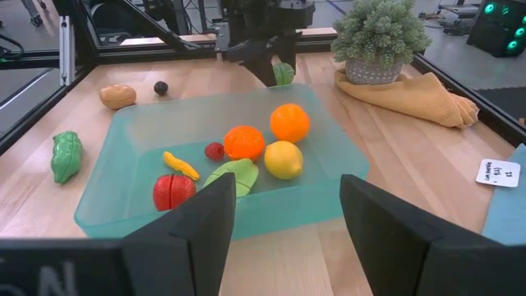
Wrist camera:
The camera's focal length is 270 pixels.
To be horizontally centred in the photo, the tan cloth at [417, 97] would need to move left.
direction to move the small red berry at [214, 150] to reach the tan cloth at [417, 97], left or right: right
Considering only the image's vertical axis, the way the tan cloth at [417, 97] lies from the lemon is up.
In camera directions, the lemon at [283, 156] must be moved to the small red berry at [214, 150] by 8.5 cm to the left, 0.6 cm up and 4.5 cm forward.
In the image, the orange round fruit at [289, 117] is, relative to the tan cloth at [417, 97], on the left.
